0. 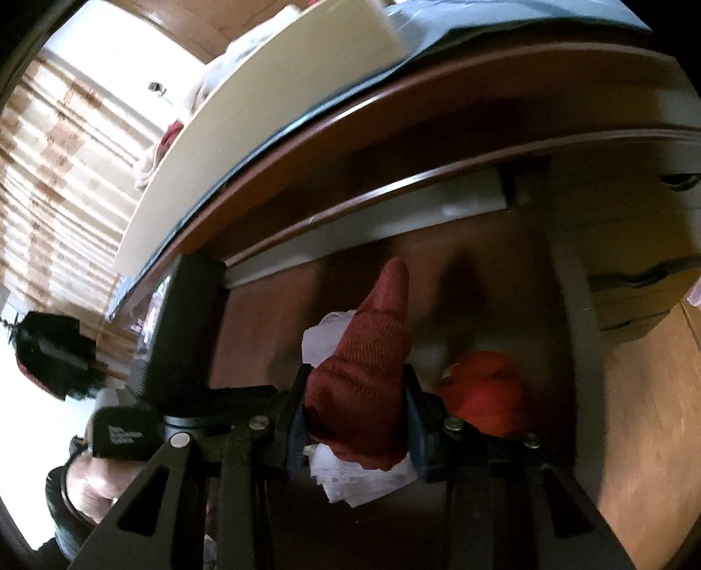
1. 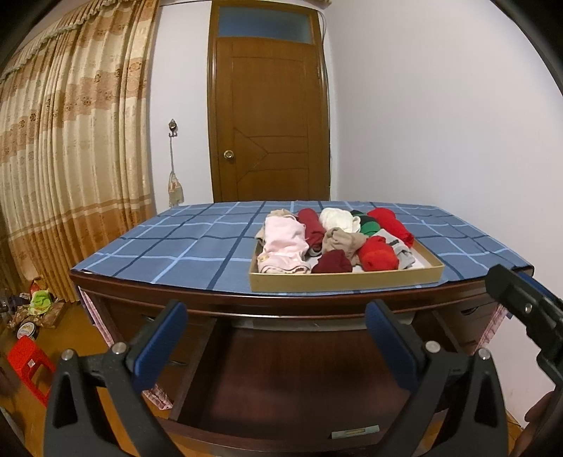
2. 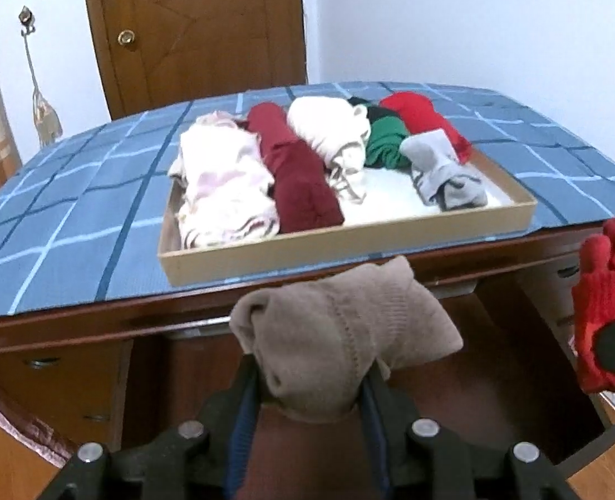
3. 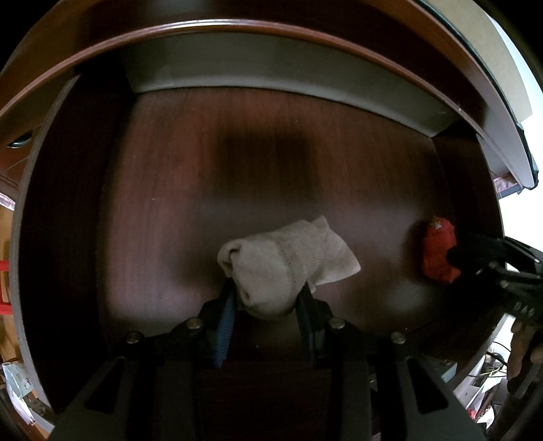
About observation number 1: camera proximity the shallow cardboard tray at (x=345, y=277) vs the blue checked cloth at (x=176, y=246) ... shallow cardboard tray
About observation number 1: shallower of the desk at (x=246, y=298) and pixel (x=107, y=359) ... pixel (x=107, y=359)
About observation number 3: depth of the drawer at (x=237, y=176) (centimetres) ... 15.3
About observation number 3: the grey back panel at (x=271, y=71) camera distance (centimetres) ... 15.6
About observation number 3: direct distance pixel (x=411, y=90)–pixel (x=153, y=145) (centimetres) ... 27.4
